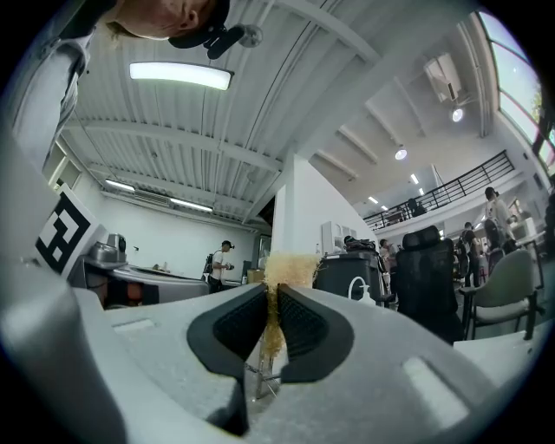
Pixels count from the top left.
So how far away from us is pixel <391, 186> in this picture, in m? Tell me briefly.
Looking through the camera, pixel <391, 186> is about 4.446 meters away.

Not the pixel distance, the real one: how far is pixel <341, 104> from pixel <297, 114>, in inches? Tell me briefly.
The real-world distance between pixel <341, 104> and pixel <297, 114> is approximately 23.1 inches.

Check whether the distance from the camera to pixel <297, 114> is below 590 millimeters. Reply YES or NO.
NO.

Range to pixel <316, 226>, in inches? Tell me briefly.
Measured from the camera, pixel <316, 226> is 103.3 inches away.

